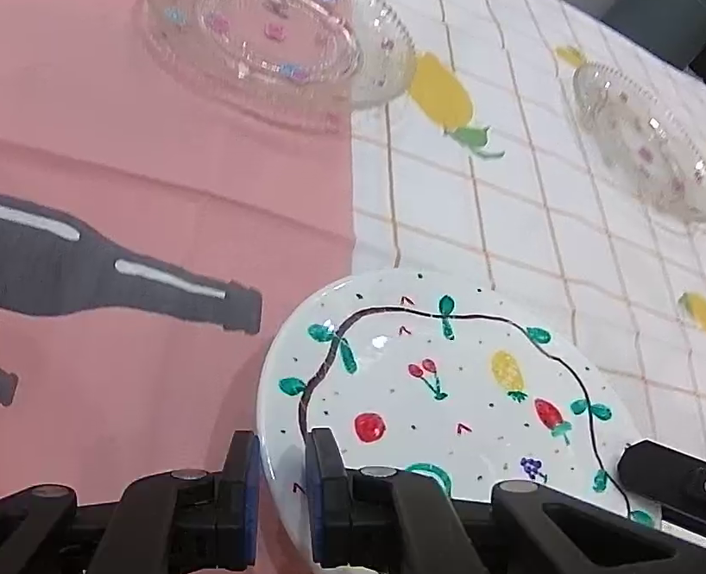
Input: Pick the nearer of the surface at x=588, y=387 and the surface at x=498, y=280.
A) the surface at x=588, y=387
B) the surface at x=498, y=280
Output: A
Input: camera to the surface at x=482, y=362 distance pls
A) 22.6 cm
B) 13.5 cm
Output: A
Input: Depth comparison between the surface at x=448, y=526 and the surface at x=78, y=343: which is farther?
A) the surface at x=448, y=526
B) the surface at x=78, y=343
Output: B
